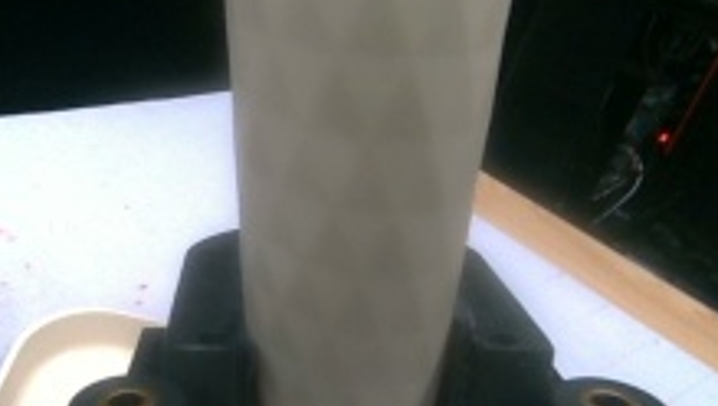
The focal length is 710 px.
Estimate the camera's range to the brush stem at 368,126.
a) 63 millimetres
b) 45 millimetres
a
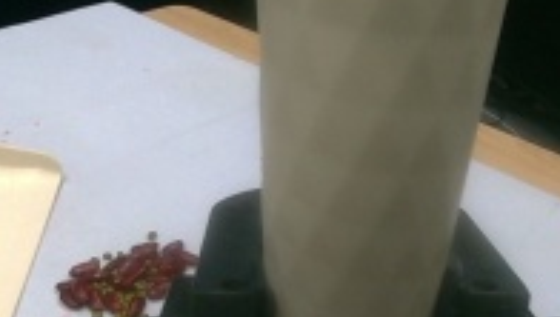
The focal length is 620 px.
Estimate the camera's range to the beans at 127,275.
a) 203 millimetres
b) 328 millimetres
b
